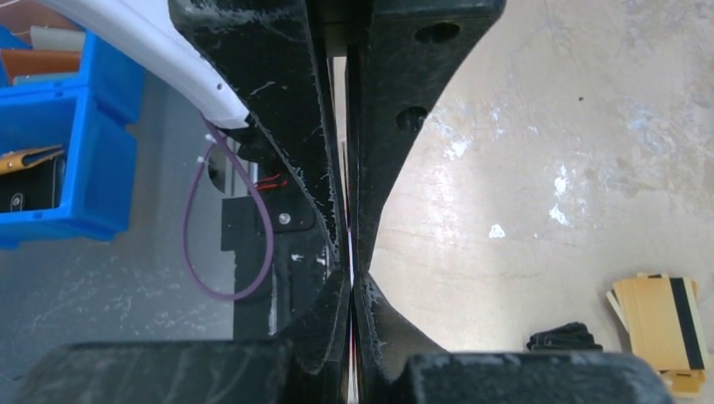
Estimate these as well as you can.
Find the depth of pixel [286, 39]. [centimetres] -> The camera is 7.5 cm from pixel [286, 39].
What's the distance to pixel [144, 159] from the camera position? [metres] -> Approximately 0.574 m.
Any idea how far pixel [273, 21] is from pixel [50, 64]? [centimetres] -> Close to 62.5 cm.
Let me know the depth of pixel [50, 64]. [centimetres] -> 54.6 cm, roughly.
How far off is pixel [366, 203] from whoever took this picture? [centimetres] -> It's roughly 13.4 cm from the lens.
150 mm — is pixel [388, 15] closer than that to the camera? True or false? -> true
